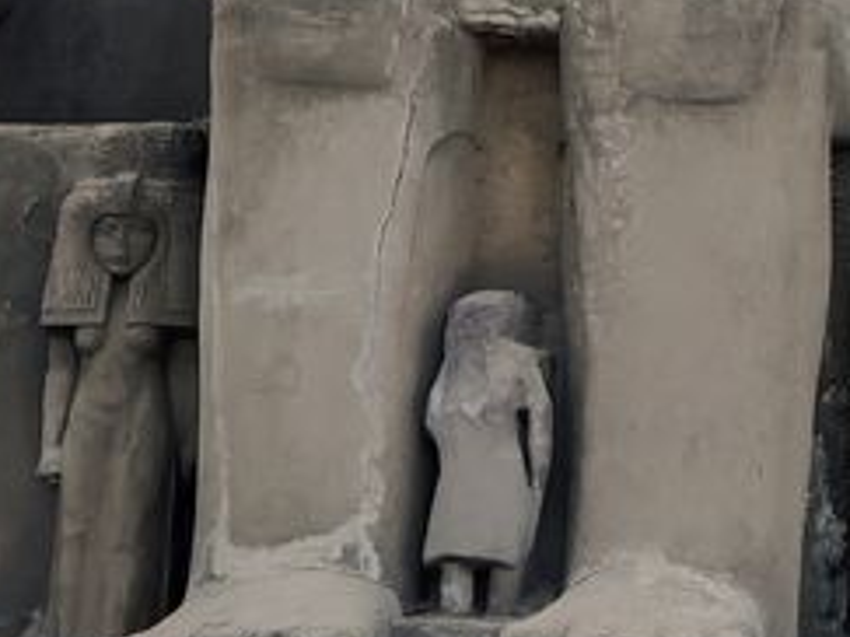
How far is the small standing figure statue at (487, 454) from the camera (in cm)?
1268.0
